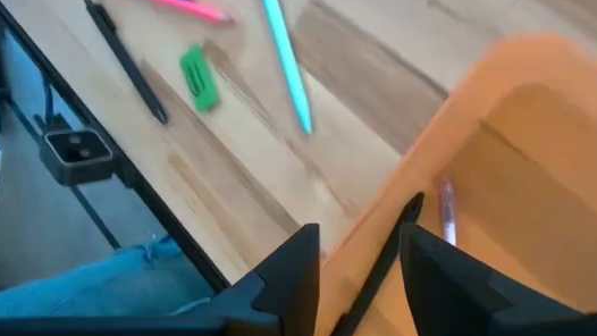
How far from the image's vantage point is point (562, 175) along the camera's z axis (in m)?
0.17

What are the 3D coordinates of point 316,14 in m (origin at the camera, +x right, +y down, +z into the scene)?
(0.011, -0.095, 0.229)

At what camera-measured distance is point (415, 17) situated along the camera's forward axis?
0.20 m

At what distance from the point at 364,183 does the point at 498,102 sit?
88mm

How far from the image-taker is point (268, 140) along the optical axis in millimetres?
266

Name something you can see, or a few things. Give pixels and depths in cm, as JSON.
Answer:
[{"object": "pale pen", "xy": [447, 216], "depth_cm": 19.6}, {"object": "black pen", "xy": [373, 277], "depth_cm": 22.8}]

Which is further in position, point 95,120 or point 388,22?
point 95,120

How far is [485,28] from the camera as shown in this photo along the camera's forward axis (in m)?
0.18

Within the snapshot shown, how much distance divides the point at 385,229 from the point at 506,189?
74mm

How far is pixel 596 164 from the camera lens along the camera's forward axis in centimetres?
15.7

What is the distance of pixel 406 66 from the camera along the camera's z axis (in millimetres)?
202

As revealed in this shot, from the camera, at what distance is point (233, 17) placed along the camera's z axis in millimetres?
267

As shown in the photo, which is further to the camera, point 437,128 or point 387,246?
point 387,246

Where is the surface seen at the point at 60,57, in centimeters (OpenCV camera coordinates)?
(-24.8, -11.6, 40.8)

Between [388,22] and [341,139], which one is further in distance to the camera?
[341,139]

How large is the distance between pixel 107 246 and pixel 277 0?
7.508 feet

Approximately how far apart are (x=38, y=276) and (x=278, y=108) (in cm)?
328.9

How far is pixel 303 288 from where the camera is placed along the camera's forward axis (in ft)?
0.24
